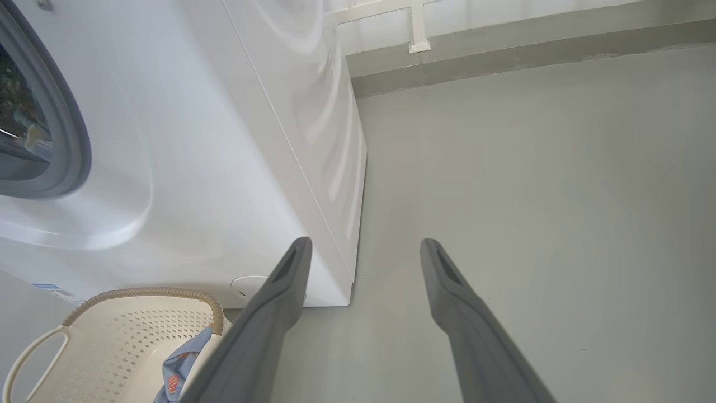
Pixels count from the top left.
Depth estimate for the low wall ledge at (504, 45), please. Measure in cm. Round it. Depth: 84 cm.
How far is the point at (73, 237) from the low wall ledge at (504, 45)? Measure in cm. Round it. Best guess: 112 cm.
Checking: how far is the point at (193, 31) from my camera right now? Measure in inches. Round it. Roughly 6 in.
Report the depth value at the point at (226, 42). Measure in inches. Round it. Roughly 7 in.
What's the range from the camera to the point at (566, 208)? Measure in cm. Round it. Its depth is about 49 cm.
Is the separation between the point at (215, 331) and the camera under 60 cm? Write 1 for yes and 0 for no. 1
